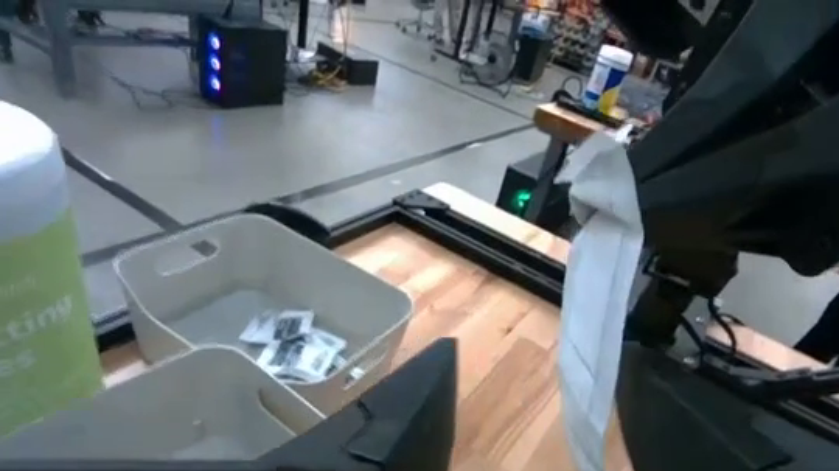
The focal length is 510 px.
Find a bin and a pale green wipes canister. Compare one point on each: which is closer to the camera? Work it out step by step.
Bin: pixel (233, 269), depth: about 47.0 cm
Pale green wipes canister: pixel (47, 364), depth: about 24.4 cm
Comparison: 24.4 < 47.0
Answer: pale green wipes canister
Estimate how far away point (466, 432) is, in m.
0.425
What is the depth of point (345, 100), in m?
3.872
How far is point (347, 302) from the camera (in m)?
0.458
